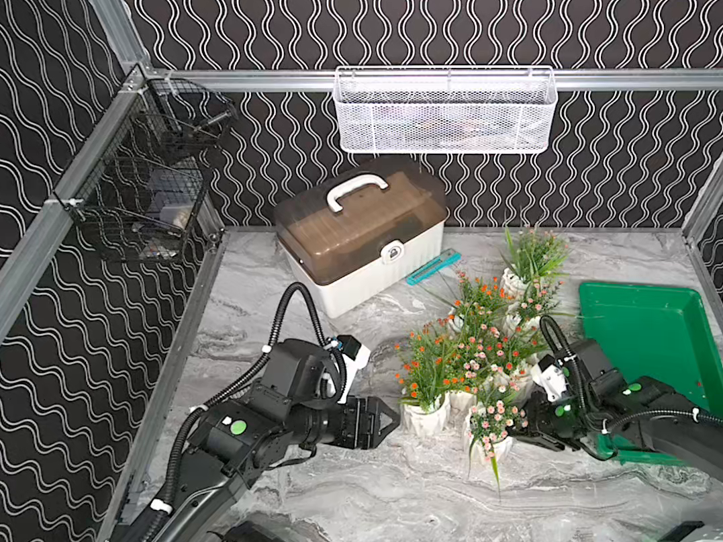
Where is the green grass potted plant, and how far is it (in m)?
(536, 252), 1.020 m
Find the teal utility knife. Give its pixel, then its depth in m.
(448, 258), 1.147 m
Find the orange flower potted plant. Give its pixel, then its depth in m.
(427, 378), 0.805 m
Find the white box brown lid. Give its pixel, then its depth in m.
(344, 238), 0.922 m
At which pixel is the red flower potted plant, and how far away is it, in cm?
(481, 299), 91.5 cm
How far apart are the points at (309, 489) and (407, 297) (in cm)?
43.3
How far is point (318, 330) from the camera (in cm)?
66.9
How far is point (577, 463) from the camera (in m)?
0.876
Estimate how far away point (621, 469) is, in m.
0.868
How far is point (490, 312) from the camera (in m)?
0.862
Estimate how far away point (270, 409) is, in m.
0.566
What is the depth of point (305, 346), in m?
0.605
